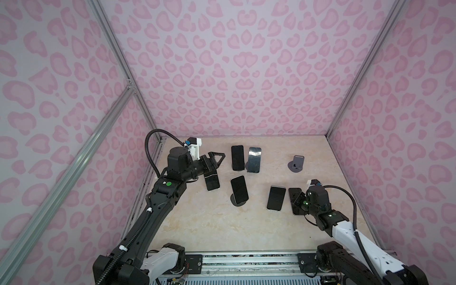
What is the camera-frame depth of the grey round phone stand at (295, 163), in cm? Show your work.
Edge pixels: (294, 172), (296, 154)
True size ~ 10.8 cm
Apparent size = sqrt((296 - 294)**2 + (172 - 154)**2) = 18 px
Focal length ~ 180 px
Distance = focal length * true size / apparent size = 180 * 10.8 / 18 = 108.0 cm
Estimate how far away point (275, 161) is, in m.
1.095
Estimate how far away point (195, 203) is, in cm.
92.4
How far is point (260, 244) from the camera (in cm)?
80.6
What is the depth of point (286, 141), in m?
1.215
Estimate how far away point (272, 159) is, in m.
1.112
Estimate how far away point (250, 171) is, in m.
1.016
